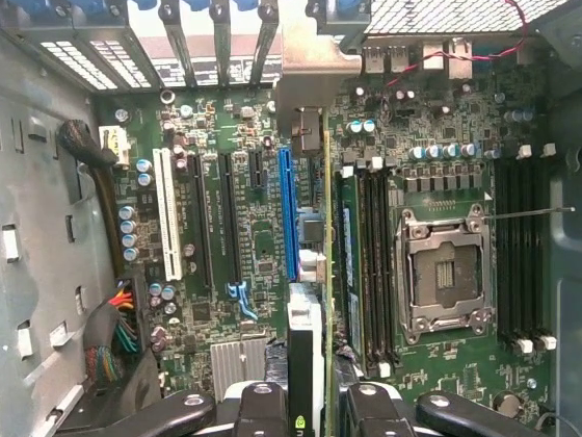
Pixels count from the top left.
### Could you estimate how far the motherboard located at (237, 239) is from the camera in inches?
approximately 11.2 in

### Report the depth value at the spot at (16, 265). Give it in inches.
approximately 6.1 in

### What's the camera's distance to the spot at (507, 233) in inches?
approximately 12.4 in

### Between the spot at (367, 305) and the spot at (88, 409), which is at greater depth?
the spot at (367, 305)

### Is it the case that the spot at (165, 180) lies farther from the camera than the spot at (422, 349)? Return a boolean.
false

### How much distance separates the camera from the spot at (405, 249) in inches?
approximately 11.8 in

